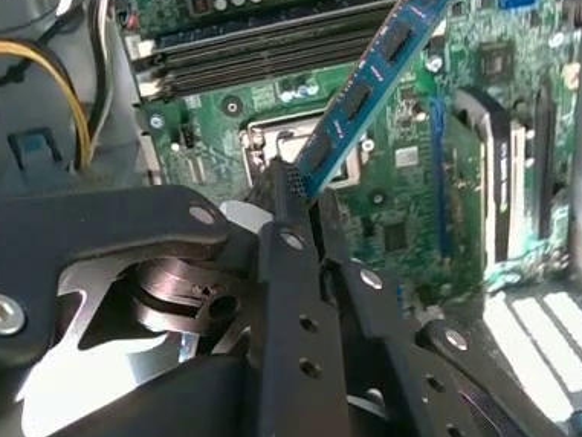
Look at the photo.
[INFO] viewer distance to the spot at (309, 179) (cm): 16.4
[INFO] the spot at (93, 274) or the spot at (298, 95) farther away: spot at (298, 95)
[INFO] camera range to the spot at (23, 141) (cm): 34.7
